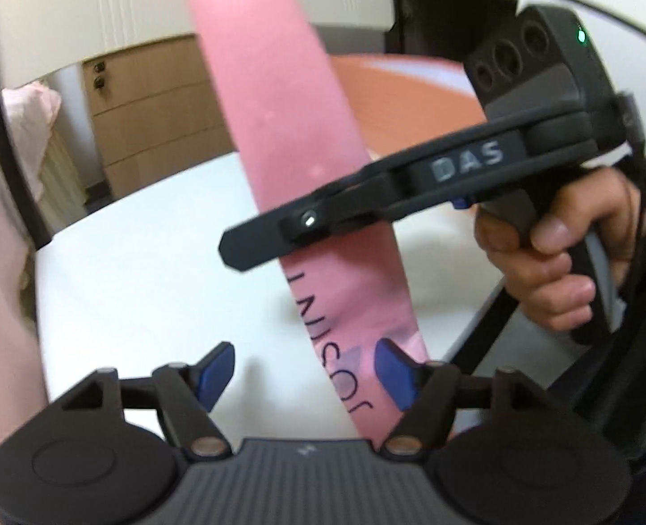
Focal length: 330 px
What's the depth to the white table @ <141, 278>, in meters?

Approx. 0.257 meters

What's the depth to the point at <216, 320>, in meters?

Approx. 0.225 meters

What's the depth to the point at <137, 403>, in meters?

Approx. 0.082 meters

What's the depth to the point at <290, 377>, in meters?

Approx. 0.192 meters

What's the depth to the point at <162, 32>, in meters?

Approx. 0.272 meters

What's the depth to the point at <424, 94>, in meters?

Approx. 0.324 meters

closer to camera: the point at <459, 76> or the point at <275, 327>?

The point at <275, 327>

